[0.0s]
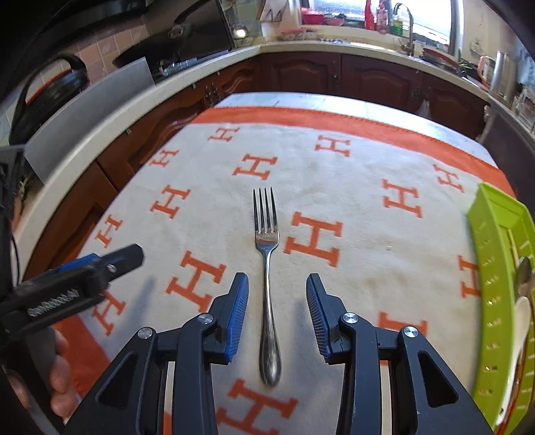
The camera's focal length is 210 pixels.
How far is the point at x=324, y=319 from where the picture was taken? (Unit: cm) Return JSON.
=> {"answer_cm": 8.1}
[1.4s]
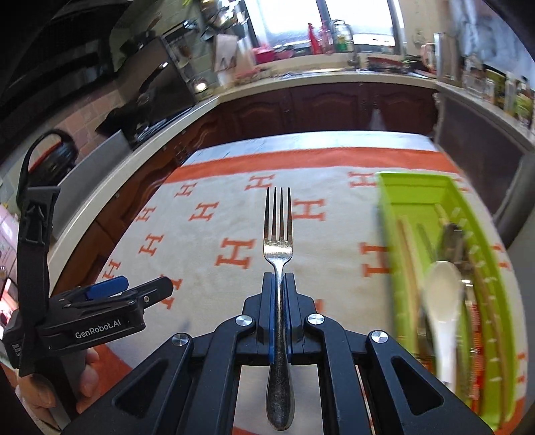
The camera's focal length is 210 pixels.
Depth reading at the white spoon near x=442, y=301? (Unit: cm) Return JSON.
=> {"answer_cm": 12.9}
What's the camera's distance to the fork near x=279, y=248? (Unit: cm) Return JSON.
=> {"answer_cm": 14.0}
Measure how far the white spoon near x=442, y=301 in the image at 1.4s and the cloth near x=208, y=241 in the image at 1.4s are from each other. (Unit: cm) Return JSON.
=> {"answer_cm": 28.9}
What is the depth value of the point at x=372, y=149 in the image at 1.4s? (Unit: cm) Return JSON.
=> {"answer_cm": 35.4}
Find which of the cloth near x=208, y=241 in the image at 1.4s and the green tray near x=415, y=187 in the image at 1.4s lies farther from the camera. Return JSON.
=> {"answer": "cloth"}
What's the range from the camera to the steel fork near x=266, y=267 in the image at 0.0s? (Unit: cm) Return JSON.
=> {"answer_cm": 16.2}
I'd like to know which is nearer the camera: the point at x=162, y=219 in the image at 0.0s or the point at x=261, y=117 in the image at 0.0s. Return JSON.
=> {"answer": "point at x=162, y=219 in the image at 0.0s"}
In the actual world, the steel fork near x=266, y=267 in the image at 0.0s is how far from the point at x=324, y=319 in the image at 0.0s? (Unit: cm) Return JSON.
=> {"answer_cm": 8.7}
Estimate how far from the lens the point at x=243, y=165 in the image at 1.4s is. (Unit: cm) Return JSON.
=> {"answer_cm": 41.3}
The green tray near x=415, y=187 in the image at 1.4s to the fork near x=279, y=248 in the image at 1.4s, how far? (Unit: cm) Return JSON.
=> {"answer_cm": 21.1}
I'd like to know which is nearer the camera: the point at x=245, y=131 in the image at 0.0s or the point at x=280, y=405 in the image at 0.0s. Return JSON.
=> {"answer": "point at x=280, y=405 in the image at 0.0s"}
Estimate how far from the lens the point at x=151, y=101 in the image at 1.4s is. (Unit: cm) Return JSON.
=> {"answer_cm": 60.8}
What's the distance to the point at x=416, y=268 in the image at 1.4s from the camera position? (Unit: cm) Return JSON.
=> {"answer_cm": 17.5}
